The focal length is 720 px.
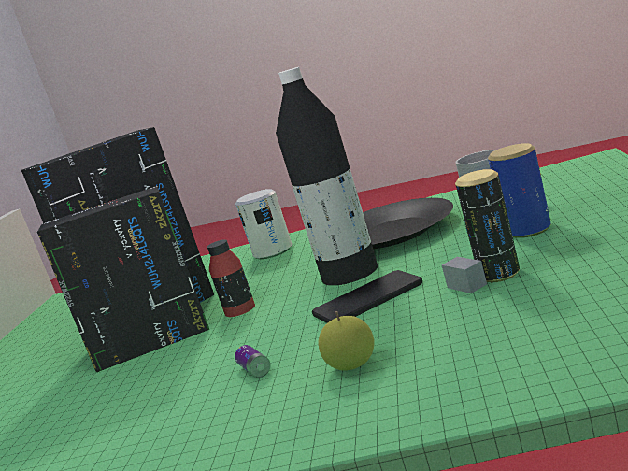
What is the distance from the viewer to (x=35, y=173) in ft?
3.314

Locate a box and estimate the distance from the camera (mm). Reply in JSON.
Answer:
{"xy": [123, 278], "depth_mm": 993}

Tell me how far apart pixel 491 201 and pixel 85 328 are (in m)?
0.563

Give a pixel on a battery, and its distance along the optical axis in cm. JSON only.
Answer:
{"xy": [252, 361], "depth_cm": 82.9}

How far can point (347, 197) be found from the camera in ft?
3.363

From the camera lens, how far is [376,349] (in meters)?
0.815

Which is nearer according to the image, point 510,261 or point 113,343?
point 510,261

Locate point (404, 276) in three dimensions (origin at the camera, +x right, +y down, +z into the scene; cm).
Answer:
(12.3, 5.6, 98.6)

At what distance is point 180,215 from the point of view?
1.142 meters

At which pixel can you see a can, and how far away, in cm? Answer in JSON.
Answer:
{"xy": [521, 189], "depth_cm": 98.7}

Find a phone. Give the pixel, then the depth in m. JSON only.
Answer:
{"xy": [368, 295], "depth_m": 0.956}

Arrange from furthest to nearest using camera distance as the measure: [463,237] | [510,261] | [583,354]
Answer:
[463,237], [510,261], [583,354]

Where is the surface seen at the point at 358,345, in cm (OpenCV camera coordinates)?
(4.7, 11.5, 76.0)

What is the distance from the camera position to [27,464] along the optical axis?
0.804 meters

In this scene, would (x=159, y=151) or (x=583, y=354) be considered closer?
(x=583, y=354)

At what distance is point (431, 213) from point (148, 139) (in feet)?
1.575

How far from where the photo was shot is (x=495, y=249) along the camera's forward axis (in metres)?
0.877

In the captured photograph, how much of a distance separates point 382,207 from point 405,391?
2.095 feet

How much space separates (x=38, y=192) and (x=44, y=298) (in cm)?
50.4

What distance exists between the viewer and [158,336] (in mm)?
1020

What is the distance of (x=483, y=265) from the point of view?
891 mm
